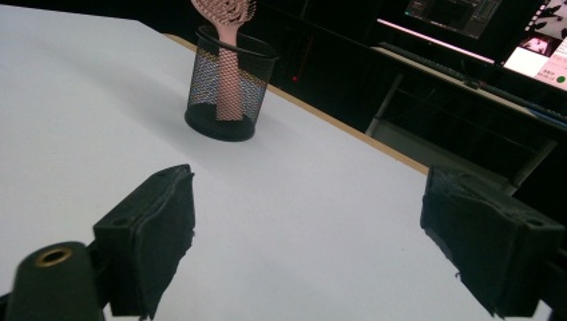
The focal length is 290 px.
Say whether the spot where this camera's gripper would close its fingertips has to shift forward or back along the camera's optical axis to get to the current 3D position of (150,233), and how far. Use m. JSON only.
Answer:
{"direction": "back", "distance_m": 0.047}

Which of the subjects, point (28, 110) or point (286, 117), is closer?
point (28, 110)

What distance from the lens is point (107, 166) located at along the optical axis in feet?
0.735

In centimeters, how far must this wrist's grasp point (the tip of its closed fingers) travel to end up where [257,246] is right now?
11.2

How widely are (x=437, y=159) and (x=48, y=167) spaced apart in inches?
69.23

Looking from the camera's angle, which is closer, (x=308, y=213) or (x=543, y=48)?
(x=308, y=213)

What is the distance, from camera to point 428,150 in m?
1.638

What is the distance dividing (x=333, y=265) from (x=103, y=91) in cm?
30.2

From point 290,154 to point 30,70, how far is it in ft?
0.962

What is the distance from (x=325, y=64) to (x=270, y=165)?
1.601 meters

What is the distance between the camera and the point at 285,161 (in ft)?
1.063

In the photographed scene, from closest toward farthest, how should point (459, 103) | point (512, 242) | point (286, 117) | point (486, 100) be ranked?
point (512, 242) → point (286, 117) → point (486, 100) → point (459, 103)

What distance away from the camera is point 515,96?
49.45 inches

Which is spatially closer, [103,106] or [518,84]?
[103,106]

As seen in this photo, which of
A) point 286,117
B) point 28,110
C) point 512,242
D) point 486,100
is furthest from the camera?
point 486,100

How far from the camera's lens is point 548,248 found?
61 millimetres

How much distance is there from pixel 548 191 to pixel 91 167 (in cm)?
217.6

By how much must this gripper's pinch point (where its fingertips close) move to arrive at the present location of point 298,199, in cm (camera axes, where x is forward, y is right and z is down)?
(15.8, 0.6, 3.0)

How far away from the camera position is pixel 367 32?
4.826 ft

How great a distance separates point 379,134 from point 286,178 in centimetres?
154.4

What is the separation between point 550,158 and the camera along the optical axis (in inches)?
60.46

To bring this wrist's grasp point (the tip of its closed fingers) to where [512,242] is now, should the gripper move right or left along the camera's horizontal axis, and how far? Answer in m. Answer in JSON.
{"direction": "right", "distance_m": 0.042}

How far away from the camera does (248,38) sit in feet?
1.099

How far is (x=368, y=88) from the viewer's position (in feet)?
5.502

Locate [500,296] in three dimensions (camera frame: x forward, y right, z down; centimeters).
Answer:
(6.7, 5.0, 3.1)

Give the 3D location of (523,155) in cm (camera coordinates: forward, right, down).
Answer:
(148.9, 124.3, -2.4)

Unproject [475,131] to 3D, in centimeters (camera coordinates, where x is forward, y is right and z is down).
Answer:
(154.7, 103.1, -15.3)
